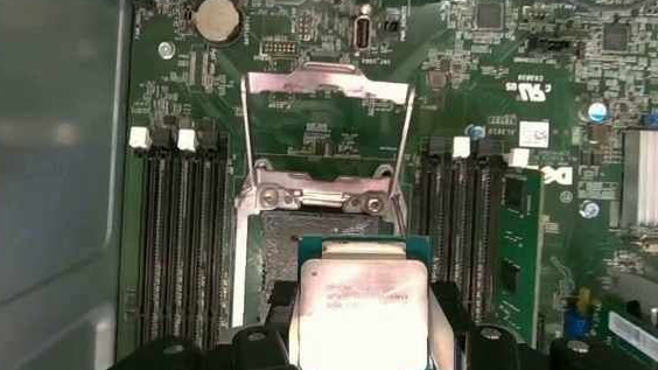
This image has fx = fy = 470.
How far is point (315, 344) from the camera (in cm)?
15.4
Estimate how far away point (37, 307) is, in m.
0.157
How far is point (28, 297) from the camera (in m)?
0.151
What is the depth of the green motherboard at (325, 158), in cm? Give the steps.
Real span ~ 22.4 cm
Endpoints: (127, 158), (623, 158)
Span in pixels = 623 - 127 = 496 px
Depth = focal length * real span / span in pixels = 470 * 22.4 / 496 = 21.2 cm
